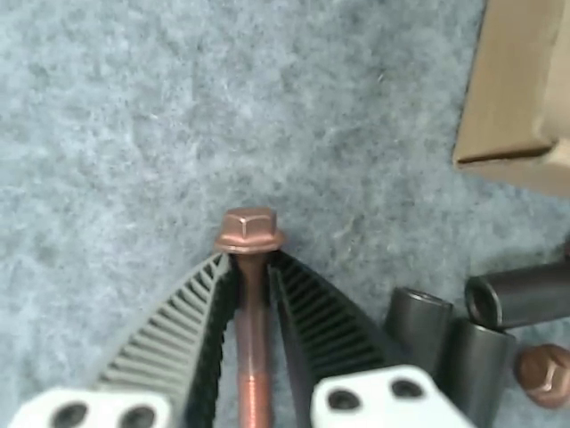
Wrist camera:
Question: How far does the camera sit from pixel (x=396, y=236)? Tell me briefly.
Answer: Estimated at 12.9 centimeters.

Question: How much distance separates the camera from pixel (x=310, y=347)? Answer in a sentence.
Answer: Its depth is about 8.7 centimeters.

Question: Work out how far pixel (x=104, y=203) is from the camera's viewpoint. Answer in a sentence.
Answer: It's roughly 12.1 centimeters from the lens.

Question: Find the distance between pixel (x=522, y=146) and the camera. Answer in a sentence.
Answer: The camera is 9.6 centimeters from pixel (x=522, y=146).

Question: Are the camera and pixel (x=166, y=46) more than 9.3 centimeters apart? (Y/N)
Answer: Y

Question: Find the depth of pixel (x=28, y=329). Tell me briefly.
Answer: About 11.7 centimeters.

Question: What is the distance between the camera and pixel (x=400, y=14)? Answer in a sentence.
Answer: The depth is 13.2 centimeters.

